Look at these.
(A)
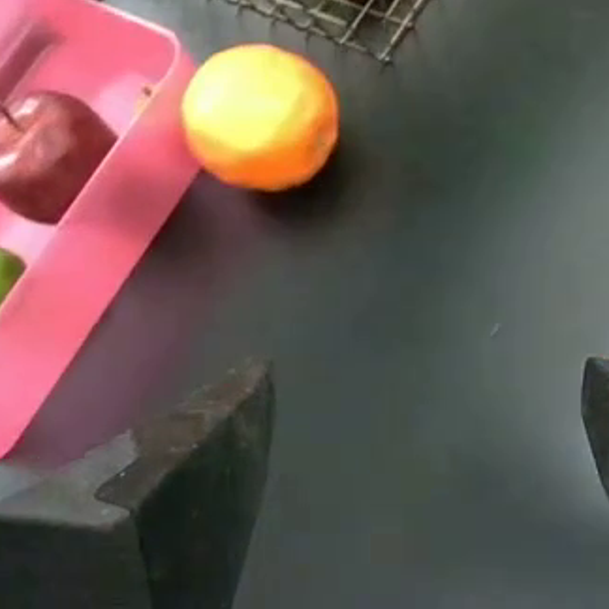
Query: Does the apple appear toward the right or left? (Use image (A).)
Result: Left.
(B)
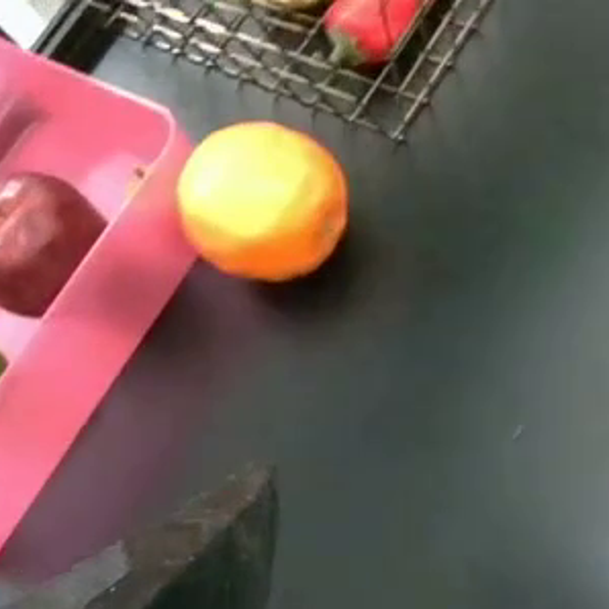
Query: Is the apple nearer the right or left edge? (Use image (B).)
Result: Left.
